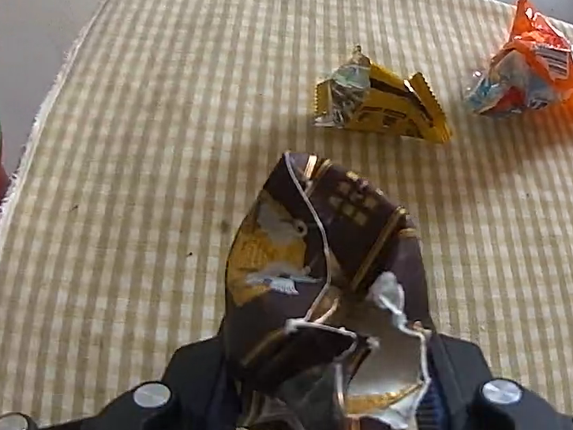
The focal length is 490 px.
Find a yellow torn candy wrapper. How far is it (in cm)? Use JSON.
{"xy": [369, 99], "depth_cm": 25.6}
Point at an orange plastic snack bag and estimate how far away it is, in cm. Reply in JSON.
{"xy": [536, 70], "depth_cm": 26.5}
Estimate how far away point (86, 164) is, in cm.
23.6
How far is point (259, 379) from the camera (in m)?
0.08
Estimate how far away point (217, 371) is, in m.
0.09
